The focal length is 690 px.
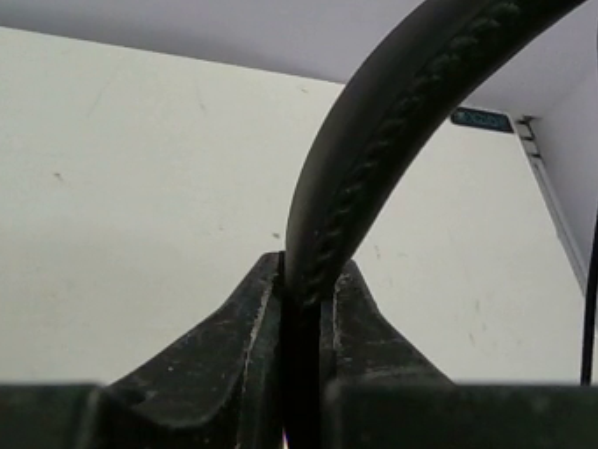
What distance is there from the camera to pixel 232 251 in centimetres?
65.0

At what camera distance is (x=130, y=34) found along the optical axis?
721 mm

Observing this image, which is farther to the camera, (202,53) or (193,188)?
(202,53)

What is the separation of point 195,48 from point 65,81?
0.149 m

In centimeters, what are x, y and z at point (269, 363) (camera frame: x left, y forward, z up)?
(0.4, 9.2, -1.8)

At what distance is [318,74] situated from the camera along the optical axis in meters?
0.822

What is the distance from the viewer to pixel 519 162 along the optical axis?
897mm

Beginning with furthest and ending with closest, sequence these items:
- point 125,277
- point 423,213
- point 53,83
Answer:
point 423,213
point 53,83
point 125,277

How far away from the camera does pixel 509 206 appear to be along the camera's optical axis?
0.843m

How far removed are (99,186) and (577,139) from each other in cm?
63.9

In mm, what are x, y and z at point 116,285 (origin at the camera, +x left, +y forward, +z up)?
(152, 588, -50)

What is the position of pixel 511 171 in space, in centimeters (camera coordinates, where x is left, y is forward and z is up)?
(-27.6, 88.1, 7.0)

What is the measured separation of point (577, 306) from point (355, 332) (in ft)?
2.545

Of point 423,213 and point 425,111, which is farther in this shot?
point 423,213

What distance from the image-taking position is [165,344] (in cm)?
57.8

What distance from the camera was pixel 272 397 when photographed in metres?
0.098

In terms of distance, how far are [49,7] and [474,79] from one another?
661 mm

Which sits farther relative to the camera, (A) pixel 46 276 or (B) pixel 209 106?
(B) pixel 209 106

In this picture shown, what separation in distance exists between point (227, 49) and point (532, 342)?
0.464m

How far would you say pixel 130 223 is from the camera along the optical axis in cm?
62.2

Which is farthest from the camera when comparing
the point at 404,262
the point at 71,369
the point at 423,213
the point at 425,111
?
the point at 423,213

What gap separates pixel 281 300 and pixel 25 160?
1.821 ft

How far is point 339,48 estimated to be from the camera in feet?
2.584
